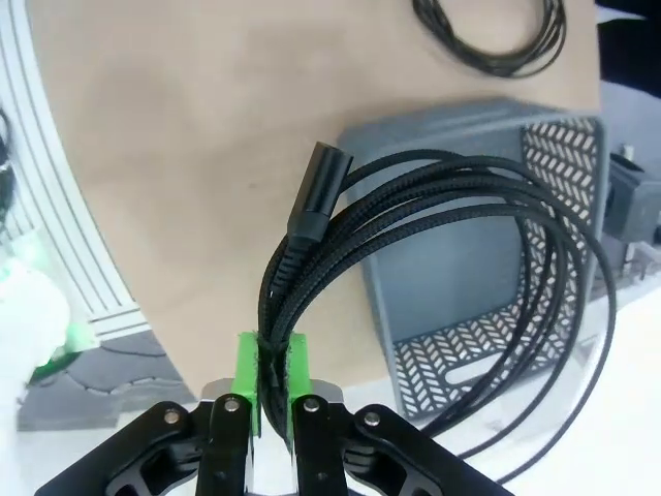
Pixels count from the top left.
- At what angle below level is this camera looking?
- approx. 60 deg
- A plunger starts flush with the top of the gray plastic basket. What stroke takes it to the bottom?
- approx. 0.12m
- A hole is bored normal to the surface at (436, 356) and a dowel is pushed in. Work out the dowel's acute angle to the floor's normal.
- approx. 87 deg
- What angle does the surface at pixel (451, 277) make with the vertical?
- approx. 90 deg
